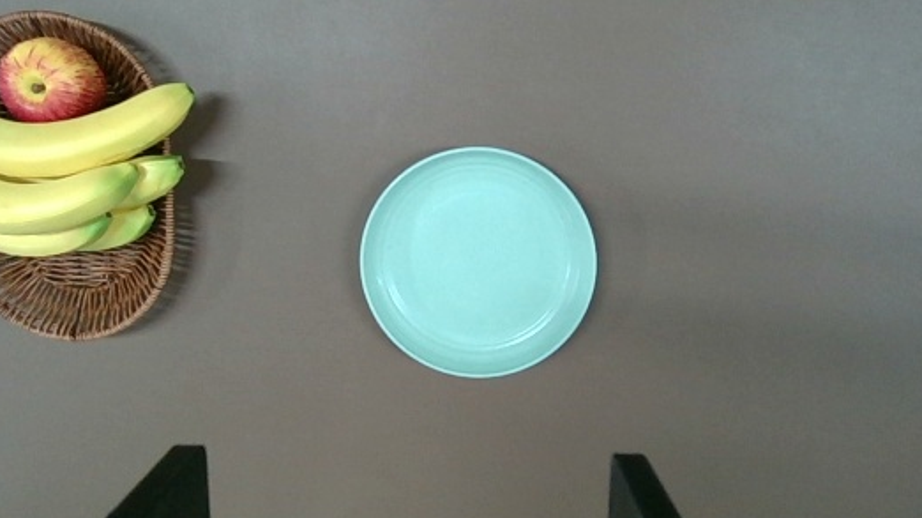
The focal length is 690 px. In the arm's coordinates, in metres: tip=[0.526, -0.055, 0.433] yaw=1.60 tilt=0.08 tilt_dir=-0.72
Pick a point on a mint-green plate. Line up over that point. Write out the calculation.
Mint-green plate: at (476, 246)
Where the gripper would land: (468, 230)
Offset right in the picture ≈ 0.007 m
Offset up in the picture ≈ -0.015 m
Picture right, in the arm's axes = (cos(yaw), sin(yaw)) = (cos(1.60), sin(1.60)) = (-0.029, 1.000)
Picture up, in the arm's axes = (-sin(yaw), cos(yaw)) = (-1.000, -0.029)
Move = offset right × picture right + offset up × picture up = 0.007 × (-0.029, 1.000) + (-0.015) × (-1.000, -0.029) = (0.015, 0.007) m
Target = tip + move = (0.526, -0.055) + (0.015, 0.007) = (0.541, -0.048) m
Distance to move = √(0.015² + 0.007²) = 0.017 m
Already lined up (within 0.02 m)? 0.017 < 0.02, so yes
